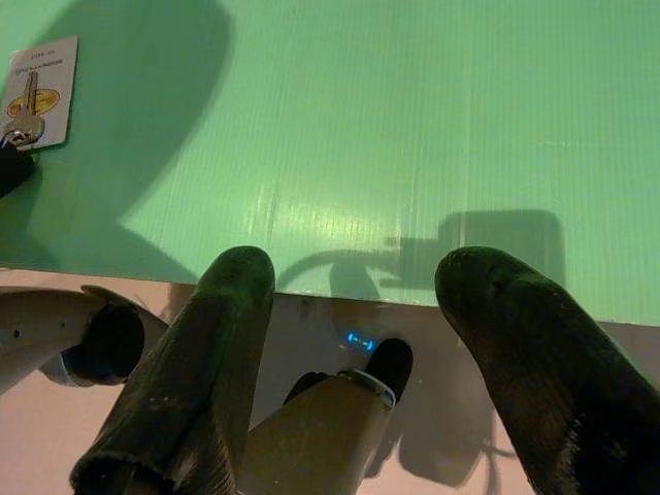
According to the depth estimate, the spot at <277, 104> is 21cm from the camera.
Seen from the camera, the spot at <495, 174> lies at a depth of 18cm.
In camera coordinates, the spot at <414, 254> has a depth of 19cm.
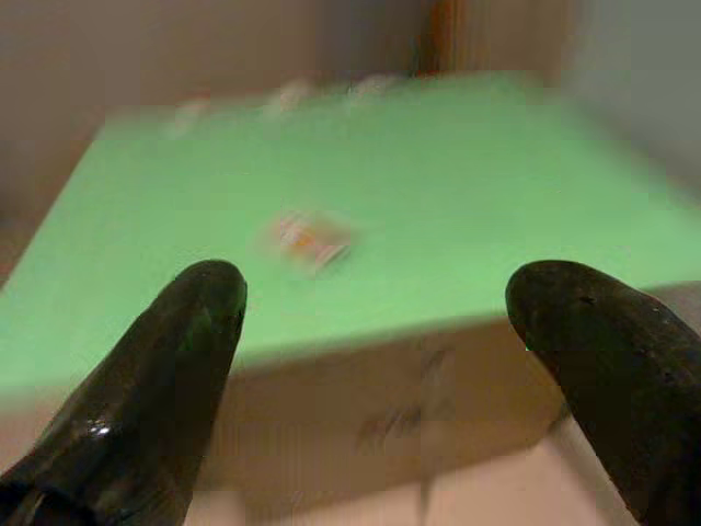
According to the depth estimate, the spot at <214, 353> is 8cm from the camera.
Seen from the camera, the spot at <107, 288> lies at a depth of 39cm.
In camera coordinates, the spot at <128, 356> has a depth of 7cm.
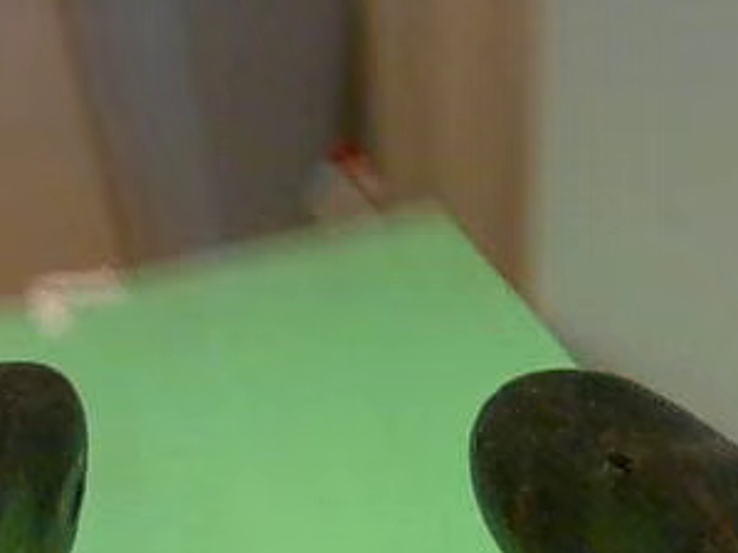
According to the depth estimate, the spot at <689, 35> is 34cm from the camera.
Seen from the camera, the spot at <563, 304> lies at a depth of 45cm.
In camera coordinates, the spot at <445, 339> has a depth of 50cm.
